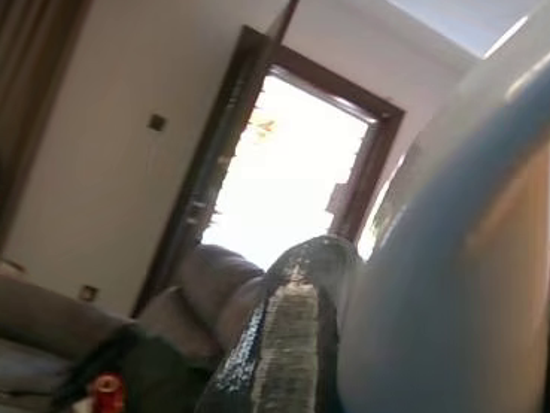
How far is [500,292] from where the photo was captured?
0.05 meters

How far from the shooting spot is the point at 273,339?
6.4cm

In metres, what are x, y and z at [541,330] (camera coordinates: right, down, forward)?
(0.026, 0.012, 0.056)

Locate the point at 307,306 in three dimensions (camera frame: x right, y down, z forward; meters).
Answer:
(0.004, 0.011, 0.066)

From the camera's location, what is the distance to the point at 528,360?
2.19 inches

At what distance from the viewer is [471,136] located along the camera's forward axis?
6.2 cm

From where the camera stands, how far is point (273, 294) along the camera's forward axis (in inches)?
2.75

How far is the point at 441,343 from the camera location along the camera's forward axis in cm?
5.5

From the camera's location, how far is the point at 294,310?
0.07m

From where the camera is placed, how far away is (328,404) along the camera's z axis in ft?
0.19

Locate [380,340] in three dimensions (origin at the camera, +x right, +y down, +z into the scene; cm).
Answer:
(1.0, 1.3, 5.7)

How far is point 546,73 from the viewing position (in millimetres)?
63
